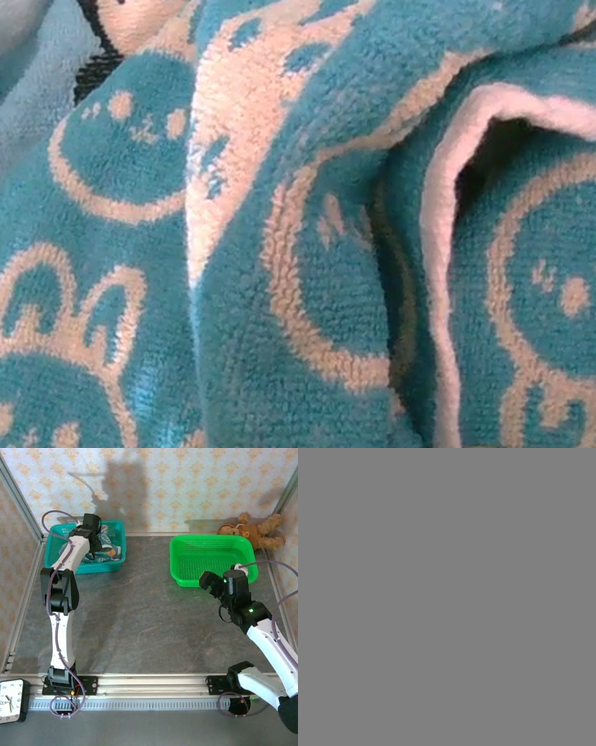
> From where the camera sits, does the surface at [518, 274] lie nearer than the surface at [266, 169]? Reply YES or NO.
NO
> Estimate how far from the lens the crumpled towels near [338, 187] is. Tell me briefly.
0.093 m or so.
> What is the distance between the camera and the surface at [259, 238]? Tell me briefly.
Somewhere near 0.088 m.
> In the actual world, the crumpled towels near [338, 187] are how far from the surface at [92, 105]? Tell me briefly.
About 0.088 m, straight-line.
